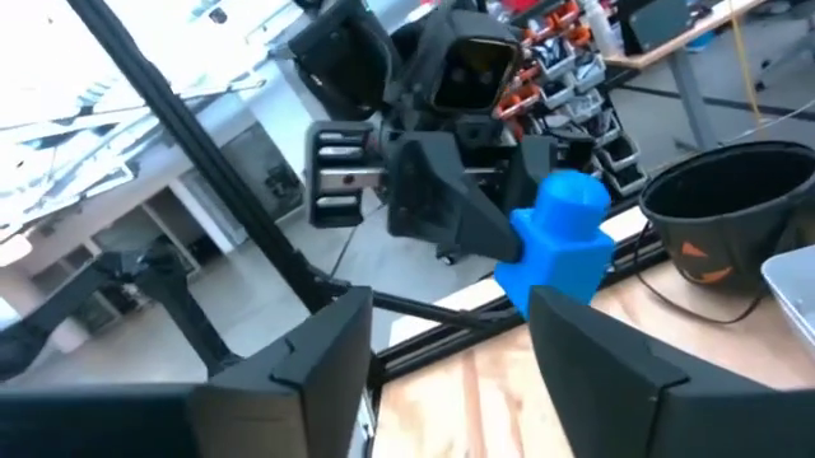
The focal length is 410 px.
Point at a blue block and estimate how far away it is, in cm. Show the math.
Location: (567, 246)
Opposite edges: (519, 236), (608, 261)
Apparent size = √((608 - 519)² + (261 - 236)²) = 92 px
Physical size ≈ 3.7 cm
Depth = focal length × physical size / apparent size = 410 × 3.7 / 92 = 16.5 cm
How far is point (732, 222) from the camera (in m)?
0.42
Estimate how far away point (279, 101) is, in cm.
505.6
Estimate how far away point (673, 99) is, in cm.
318.6
